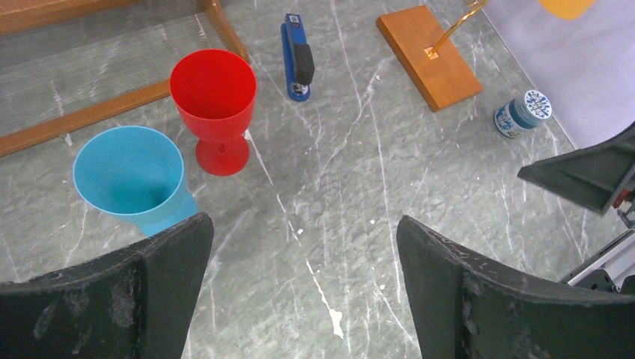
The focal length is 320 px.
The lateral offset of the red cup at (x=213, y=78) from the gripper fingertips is 11.0 centimeters to the left.
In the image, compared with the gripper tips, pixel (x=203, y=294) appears lower.
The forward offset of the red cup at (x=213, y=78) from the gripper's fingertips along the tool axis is 22.9 centimeters.
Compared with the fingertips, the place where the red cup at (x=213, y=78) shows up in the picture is higher.
